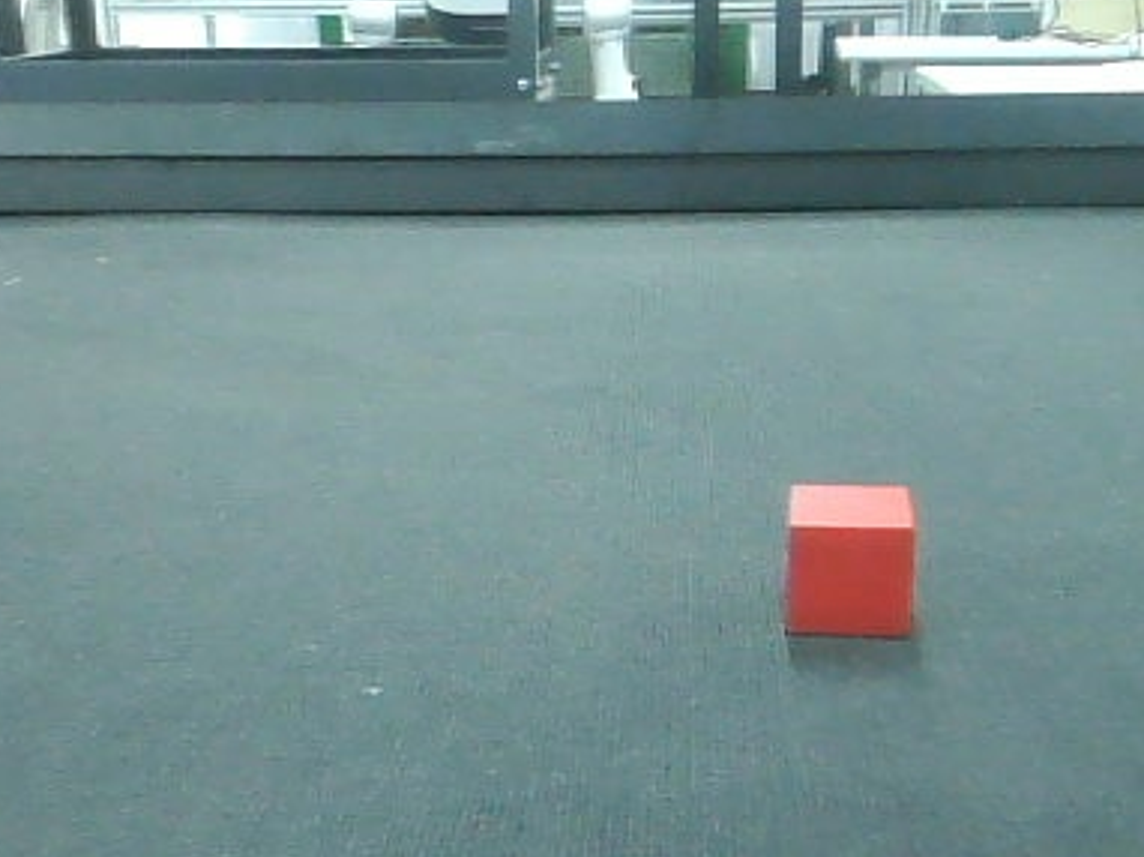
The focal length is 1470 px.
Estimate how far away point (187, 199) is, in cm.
112.3
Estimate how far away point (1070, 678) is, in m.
0.40
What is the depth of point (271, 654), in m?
0.43
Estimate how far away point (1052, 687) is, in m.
0.40
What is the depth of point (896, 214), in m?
1.07
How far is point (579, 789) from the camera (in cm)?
35.9
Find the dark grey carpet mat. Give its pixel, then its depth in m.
(294, 627), 0.450 m
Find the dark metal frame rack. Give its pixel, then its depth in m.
(522, 70), 1.826 m
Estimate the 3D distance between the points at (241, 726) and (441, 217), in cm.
77.6
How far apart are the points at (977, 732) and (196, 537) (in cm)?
28.4
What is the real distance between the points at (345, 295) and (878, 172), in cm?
42.5
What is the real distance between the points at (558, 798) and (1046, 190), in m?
0.86
